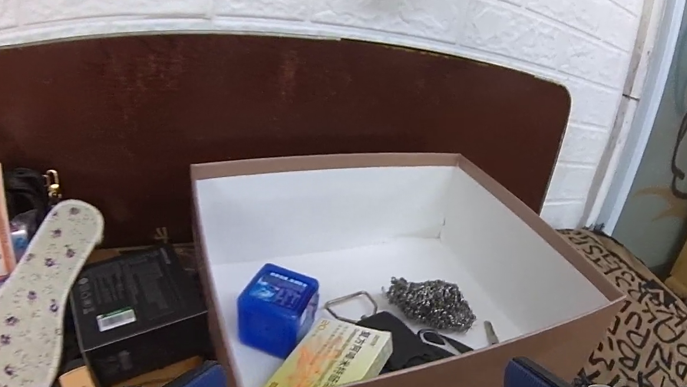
[request] Which is closer to the camera if you compare the floral insole at column 35, row 305 and the object at column 350, row 305?
[reply] The floral insole
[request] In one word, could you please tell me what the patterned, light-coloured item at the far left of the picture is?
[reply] Insole
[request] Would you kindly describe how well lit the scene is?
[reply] Fairly bright and evenly lit
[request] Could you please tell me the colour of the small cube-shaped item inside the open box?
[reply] The cube-shaped item is blue.
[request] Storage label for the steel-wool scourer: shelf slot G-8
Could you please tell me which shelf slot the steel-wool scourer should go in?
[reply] The steel-wool scourer should go in shelf slot G-8.
